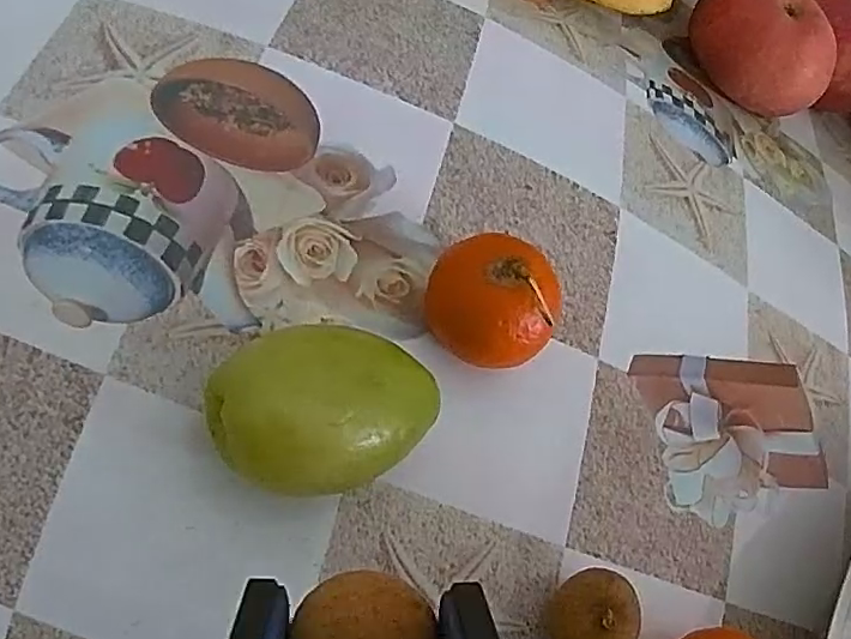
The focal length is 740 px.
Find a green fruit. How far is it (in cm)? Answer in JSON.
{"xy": [312, 410], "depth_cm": 15.4}
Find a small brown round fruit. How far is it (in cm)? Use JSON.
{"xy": [364, 626], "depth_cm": 11.3}
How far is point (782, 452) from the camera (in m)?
0.240
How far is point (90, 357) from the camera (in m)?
0.176
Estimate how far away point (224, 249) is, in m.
0.196
